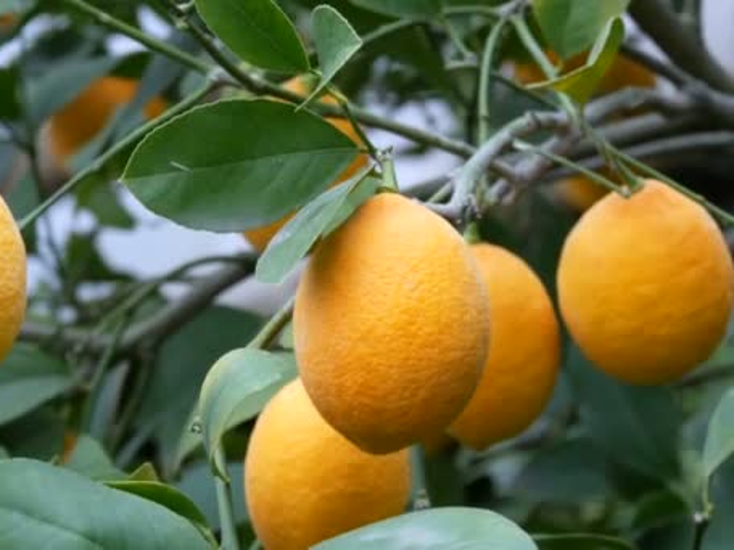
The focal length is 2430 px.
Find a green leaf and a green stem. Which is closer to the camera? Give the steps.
Green leaf: pixel (237, 164), depth ≈ 73.9 cm
Green stem: pixel (115, 153), depth ≈ 87.1 cm
Comparison: 73.9 < 87.1
Closer to the camera: green leaf
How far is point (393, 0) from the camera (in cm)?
91.4
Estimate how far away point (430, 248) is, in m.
0.68
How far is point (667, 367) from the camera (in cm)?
83.0
